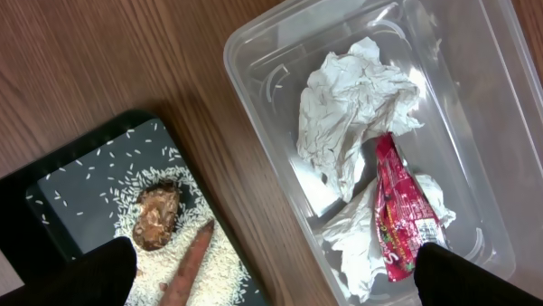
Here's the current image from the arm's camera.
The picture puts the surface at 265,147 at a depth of 0.278 meters.
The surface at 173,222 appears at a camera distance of 0.294 meters.
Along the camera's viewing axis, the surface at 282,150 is 0.301 meters out.
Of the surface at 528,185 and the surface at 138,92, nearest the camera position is the surface at 528,185.
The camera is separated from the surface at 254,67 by 0.281 meters.
